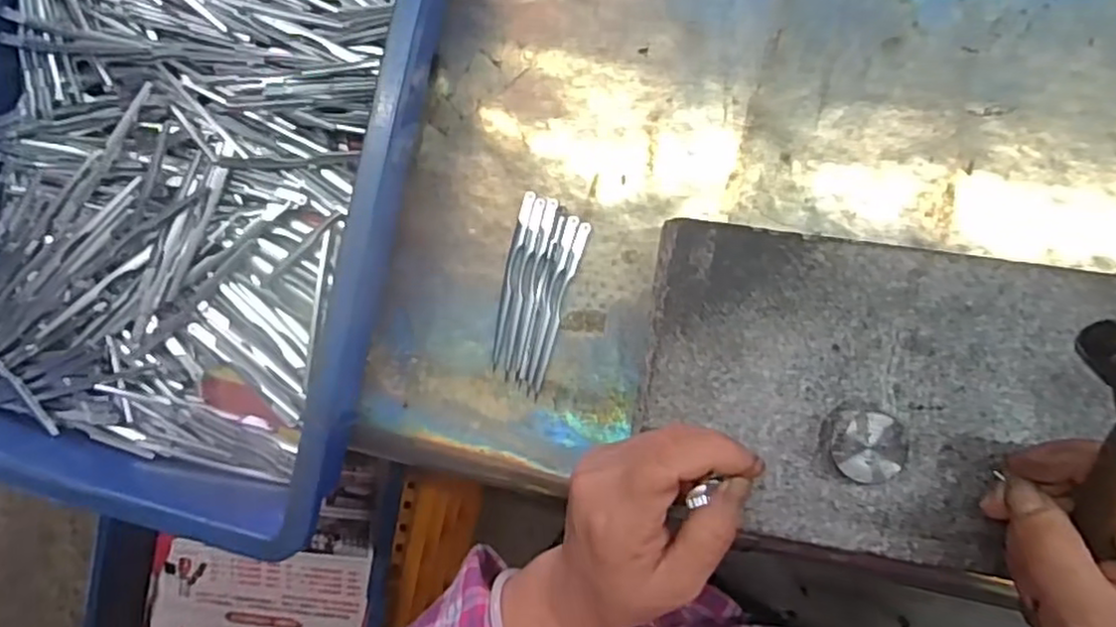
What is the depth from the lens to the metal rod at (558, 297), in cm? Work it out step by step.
Edge pixels: (584, 222), (531, 392)
Physical size parallel to the image plane ≈ 10.8 cm
Size in the image = √((584 - 531)² + (392 - 222)²) = 178 px
Focal length ≈ 700 px
Depth = focal length × physical size / size in the image = 700 × 10.8 / 178 = 42.5 cm
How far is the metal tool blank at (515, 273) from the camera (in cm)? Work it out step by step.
Edge pixels: (528, 190), (499, 368)
Physical size parallel to the image plane ≈ 11.0 cm
Size in the image = √((528 - 499)² + (368 - 190)²) = 180 px
Depth = focal length × physical size / size in the image = 700 × 11.0 / 180 = 42.8 cm
